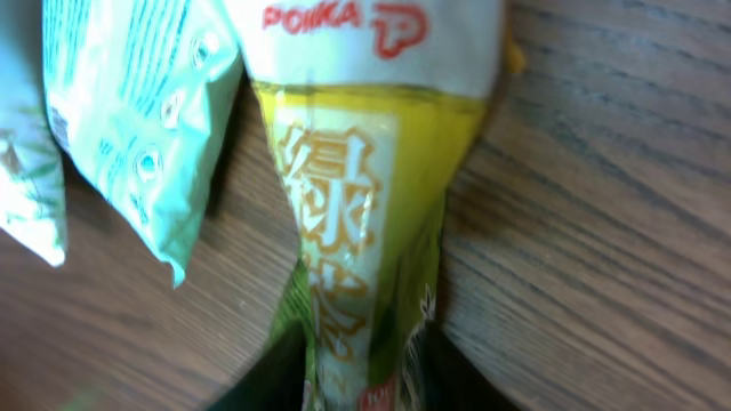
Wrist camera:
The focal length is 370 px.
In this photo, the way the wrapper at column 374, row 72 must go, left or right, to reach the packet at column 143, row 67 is left.
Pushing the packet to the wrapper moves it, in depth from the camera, closer
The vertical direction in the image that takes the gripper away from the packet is down.
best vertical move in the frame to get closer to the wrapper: up
